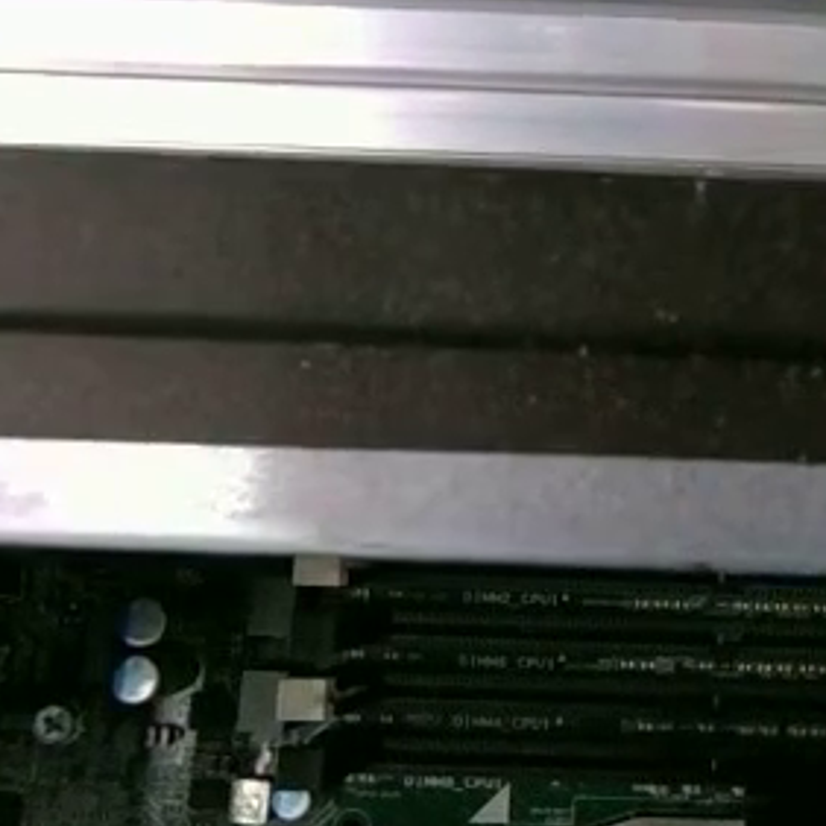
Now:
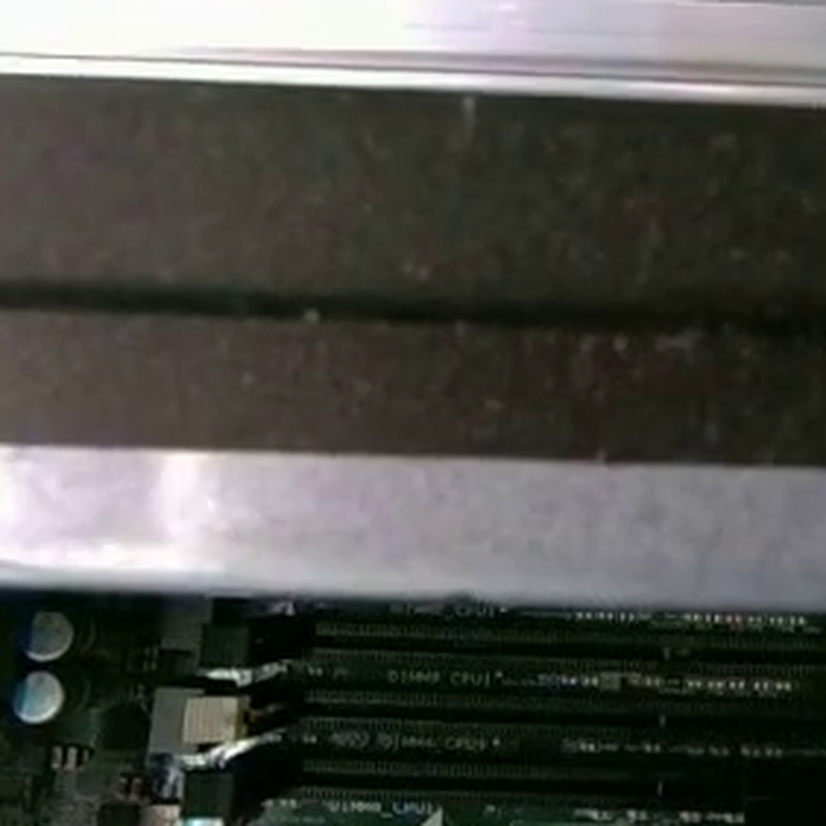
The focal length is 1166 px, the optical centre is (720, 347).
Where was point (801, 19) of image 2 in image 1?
out of view
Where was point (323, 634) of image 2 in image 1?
[399, 621]
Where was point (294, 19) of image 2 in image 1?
[356, 40]
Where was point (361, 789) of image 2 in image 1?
[435, 765]
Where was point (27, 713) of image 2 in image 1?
[125, 693]
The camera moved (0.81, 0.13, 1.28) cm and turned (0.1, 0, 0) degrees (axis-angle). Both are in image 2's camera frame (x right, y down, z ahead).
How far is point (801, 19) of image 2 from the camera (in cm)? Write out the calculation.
Match in image 1: out of view, so can't triangulate
Estimated depth ≈ 23.2 cm
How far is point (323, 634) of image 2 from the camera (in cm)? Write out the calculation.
Match in image 1: (399, 621)
Lens distortion: small
Corrected for the turn = (399, 621) rotated by (-0.1, 0, 0) degrees = (399, 623)
Parallax in x = 399 - 323 = 76 px
Pixels from centre = 399 - 720 = -321 px
Depth = (focal length × move right - pixels from centre × move ahead) / parallax = (1166 × 0.81 - (-321) × 1.28) / 76 = (944.46 - (-410.88)) / 76 = 1355.34 / 76 = 17.8 cm
